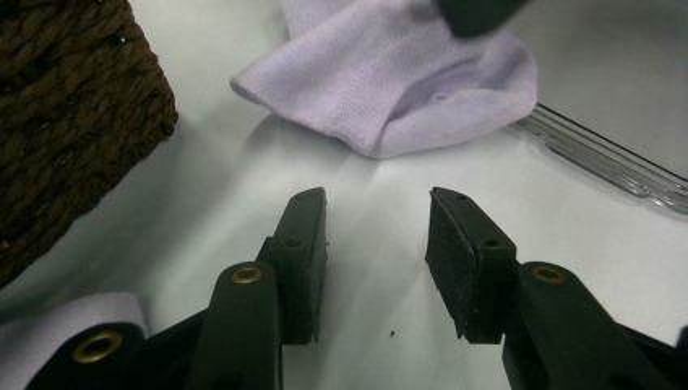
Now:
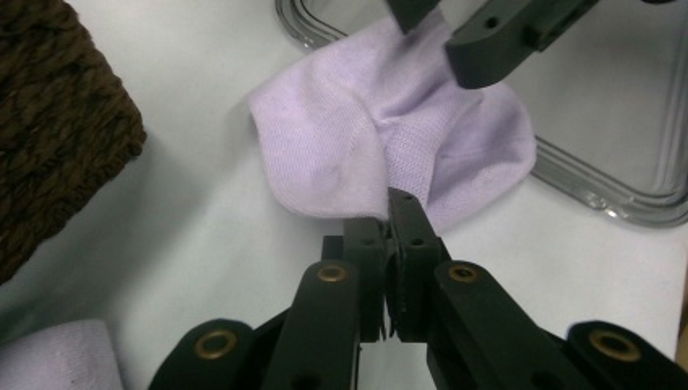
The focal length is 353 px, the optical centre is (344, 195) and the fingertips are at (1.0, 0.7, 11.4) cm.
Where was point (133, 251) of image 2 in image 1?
[164, 228]
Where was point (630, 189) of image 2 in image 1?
[676, 176]
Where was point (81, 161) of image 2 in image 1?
[117, 137]
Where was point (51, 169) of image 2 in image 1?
[89, 142]
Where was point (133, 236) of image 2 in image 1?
[165, 214]
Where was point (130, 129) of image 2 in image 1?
[164, 108]
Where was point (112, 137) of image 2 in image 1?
[147, 114]
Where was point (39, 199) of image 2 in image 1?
[77, 171]
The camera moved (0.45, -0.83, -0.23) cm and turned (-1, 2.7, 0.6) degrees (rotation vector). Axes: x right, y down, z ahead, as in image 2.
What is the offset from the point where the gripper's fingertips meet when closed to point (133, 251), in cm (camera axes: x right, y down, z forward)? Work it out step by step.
Same point in image 1: (164, 228)
Lens distortion: small
Without the rotation = (164, 228) rotated by (1, -2.7, -0.6) degrees = (143, 225)
Parallax in y = 225 - 251 = -26 px
Pixels from centre = 225 - 195 = 30 px
Depth = (focal length × move down - pixels from centre × move ahead) / parallax = (353 × (-0.83) - 30 × (-0.23)) / (-26) = (-292.99 - (-6.9)) / (-26) = -286.09 / (-26) = 11.0 cm
Right of the camera = (x - centre x) × depth / focal length = (133 - 344) × 11.0 / 353 = -6.6 cm
Down from the camera = (y - centre y) × depth / focal length = (251 - 195) × 11.0 / 353 = 1.7 cm
From the fingertips = (right, down, depth) - fingertips = (-6.6, 1.7, 11.0) - (1.0, 0.7, 11.4) = (-7.6, 1.0, -0.4) cm
Between the fingers? no
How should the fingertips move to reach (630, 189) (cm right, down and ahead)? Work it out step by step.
Same point in image 1: (676, 176)
Lens distortion: small
Without the rotation = (676, 176) rotated by (1, -2.7, -0.6) degrees = (646, 167)
Parallax in y = 167 - 189 = -22 px
Pixels from centre = 167 - 195 = -28 px
Depth = (focal length × move down - pixels from centre × move ahead) / parallax = (353 × (-0.83) - (-28) × (-0.23)) / (-22) = (-292.99 - 6.44) / (-22) = -299.43 / (-22) = 13.6 cm
Right of the camera = (x - centre x) × depth / focal length = (630 - 344) × 13.6 / 353 = 11.0 cm
Down from the camera = (y - centre y) × depth / focal length = (189 - 195) × 13.6 / 353 = -0.2 cm
From the fingertips = (right, down, depth) - fingertips = (11.0, -0.2, 13.6) - (1.0, 0.7, 11.4) = (10.0, -0.9, 2.2) cm
Between the fingers? no
